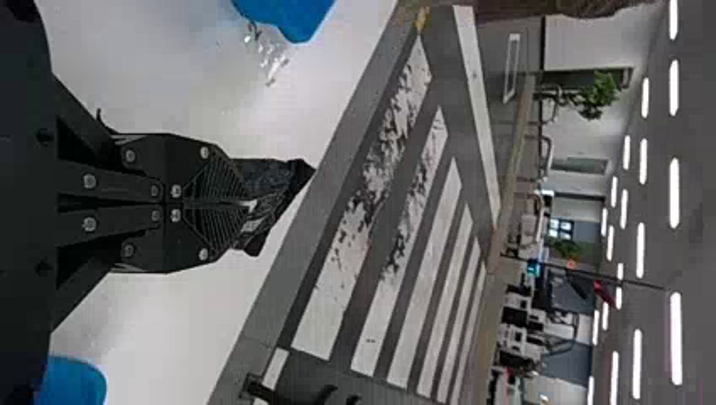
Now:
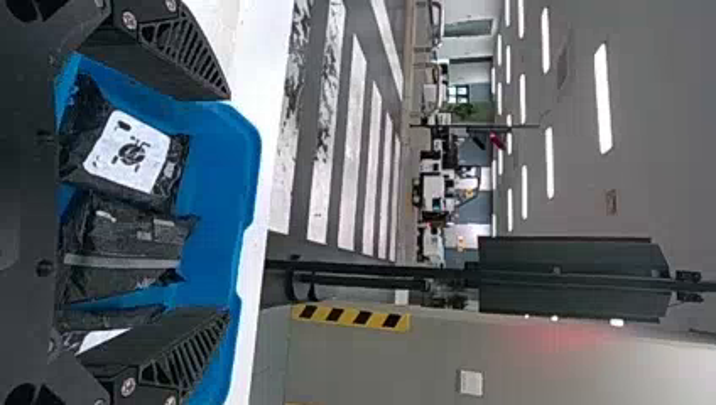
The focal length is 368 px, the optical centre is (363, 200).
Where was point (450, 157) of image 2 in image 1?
[542, 297]
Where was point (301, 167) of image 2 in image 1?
[362, 286]
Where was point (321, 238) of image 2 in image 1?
[368, 369]
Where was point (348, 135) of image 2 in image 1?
[426, 257]
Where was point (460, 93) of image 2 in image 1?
[563, 228]
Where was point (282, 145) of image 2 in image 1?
[346, 260]
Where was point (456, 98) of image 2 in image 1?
[558, 233]
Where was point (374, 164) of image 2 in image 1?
[450, 291]
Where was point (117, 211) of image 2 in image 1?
out of view
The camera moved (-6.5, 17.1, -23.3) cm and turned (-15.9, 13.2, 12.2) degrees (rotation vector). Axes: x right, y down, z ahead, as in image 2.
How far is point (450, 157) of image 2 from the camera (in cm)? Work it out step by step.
In image 1: (542, 297)
Lens distortion: small
With the camera's turn undone = (542, 297) rotated by (15.9, -13.2, -12.2) degrees = (448, 162)
Parallax in y = 162 - 157 = 5 px, too small to triangulate
Depth by eye ~ 1001.5 cm
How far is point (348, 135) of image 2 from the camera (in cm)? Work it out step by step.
In image 1: (426, 257)
Lens distortion: small
With the camera's turn undone = (426, 257) rotated by (15.9, -13.2, -12.2) degrees = (340, 149)
Parallax in y = 149 - 135 = 14 px
Pixels from centre = 149 - 200 = -51 px
Depth = (focal length * move down - pixels from centre * move ahead) / parallax = (368 * 17.1 - (-51) * (-23.3)) / 14 = (6292.8 - 1188.3) / 14 = 5104.5 / 14 = 364.6 cm
